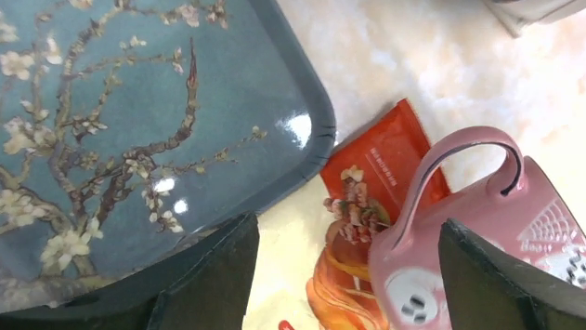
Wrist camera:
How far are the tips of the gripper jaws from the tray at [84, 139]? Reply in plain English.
Measured at the fingertips, my distance to the tray at [84, 139] is 175 mm.
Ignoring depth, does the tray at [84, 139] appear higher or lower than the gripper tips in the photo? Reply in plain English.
The tray at [84, 139] is higher in the photo.
